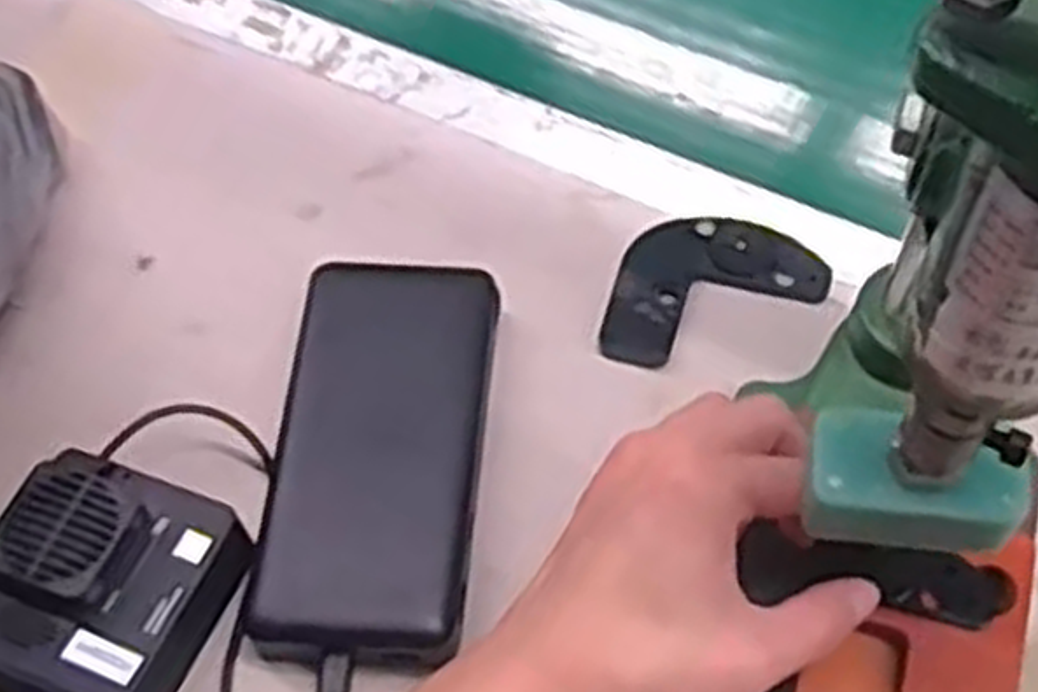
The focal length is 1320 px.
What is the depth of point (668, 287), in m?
0.546
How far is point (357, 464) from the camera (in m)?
0.480
